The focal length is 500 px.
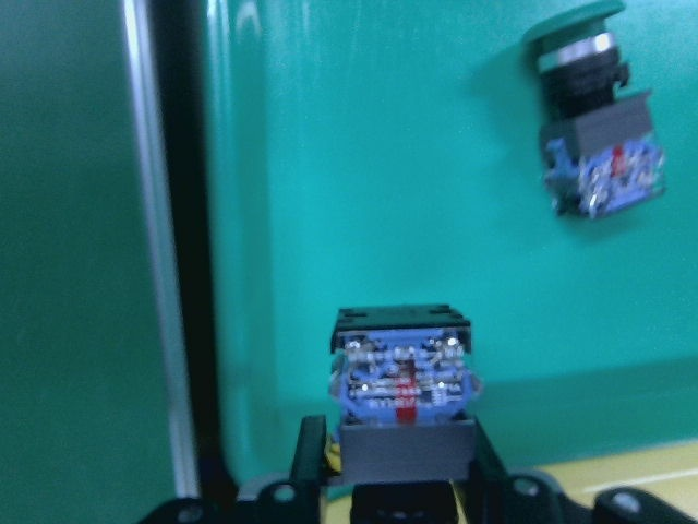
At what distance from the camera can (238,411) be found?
0.192 metres

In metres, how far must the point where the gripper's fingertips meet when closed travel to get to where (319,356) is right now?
0.066

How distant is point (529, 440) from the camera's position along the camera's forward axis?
21.8 centimetres

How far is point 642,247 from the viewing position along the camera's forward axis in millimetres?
234

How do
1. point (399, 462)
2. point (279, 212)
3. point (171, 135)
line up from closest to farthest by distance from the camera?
point (399, 462)
point (171, 135)
point (279, 212)

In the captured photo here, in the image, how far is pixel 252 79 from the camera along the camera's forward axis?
0.196m

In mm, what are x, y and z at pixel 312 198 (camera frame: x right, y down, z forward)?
(-18, -25, 211)

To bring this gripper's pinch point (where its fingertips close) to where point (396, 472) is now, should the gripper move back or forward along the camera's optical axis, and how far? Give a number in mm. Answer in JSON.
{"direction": "back", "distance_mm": 35}

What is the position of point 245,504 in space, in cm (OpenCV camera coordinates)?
(-2.6, 5.8, 11.8)

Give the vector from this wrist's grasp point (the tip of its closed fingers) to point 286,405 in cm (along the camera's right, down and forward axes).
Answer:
(-4.0, 0.3, 5.6)

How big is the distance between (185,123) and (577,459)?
209 millimetres

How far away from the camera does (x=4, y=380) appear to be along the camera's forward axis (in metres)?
0.137

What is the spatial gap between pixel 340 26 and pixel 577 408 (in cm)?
19.8

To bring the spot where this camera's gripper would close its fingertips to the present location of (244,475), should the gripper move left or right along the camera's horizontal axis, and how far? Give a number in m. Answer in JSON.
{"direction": "left", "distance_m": 0.053}

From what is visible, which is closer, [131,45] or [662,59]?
[131,45]

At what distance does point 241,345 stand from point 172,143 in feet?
0.262

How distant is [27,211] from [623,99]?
21.2 centimetres

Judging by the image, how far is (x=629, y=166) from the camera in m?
0.202

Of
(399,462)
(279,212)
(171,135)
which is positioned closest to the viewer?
(399,462)

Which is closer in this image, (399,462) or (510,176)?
(399,462)

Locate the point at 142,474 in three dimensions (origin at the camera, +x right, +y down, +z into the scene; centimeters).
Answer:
(-6.1, 6.1, 14.3)

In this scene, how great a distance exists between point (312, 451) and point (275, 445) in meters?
0.078

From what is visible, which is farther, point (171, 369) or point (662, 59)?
point (662, 59)

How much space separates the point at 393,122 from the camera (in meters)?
0.213

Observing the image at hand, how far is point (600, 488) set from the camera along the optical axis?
0.208 m

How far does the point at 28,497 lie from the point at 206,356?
7.0 cm

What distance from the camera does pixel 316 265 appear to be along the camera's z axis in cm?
21.4
